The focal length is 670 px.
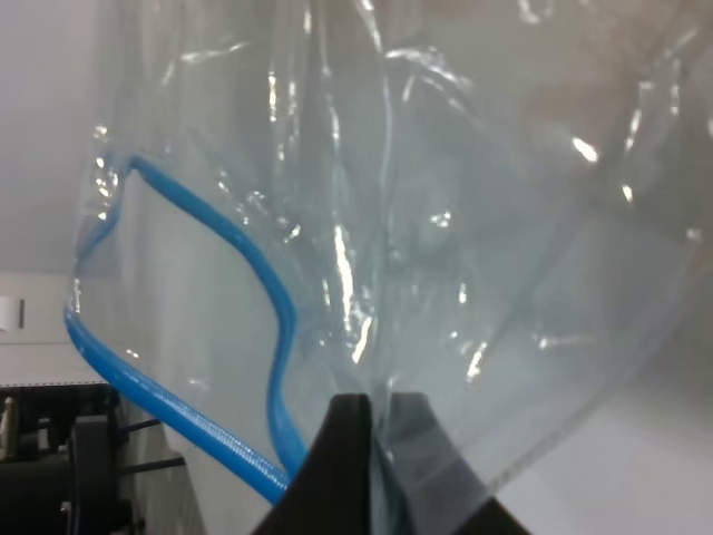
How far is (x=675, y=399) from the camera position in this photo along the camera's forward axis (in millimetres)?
127

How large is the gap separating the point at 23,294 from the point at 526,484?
1464mm

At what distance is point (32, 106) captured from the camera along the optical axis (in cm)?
79.6

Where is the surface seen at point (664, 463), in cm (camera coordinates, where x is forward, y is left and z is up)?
(10.0, -4.6, -2.8)

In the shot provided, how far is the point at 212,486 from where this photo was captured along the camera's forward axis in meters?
0.399

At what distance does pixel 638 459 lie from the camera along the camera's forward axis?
0.353 ft

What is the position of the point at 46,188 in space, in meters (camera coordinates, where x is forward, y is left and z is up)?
(0.845, 0.384, 0.103)

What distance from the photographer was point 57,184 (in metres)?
0.847

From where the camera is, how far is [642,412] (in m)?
0.106

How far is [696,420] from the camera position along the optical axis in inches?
4.79

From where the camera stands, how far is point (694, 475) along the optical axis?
92mm

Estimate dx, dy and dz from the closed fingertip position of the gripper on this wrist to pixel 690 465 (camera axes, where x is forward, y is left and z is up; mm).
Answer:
(-27, -42, 4)

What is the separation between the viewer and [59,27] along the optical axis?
2.530ft

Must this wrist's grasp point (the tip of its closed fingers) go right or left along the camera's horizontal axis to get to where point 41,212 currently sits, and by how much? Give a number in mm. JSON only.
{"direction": "left", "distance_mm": 400}

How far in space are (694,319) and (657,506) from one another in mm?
40

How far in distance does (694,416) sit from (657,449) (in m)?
0.026

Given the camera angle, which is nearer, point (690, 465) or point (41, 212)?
point (690, 465)

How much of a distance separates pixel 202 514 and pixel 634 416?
1.174ft

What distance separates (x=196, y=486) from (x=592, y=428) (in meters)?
0.339

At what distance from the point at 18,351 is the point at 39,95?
34.07 inches

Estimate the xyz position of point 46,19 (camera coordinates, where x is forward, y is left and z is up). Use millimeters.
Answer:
(763, 347, 284)
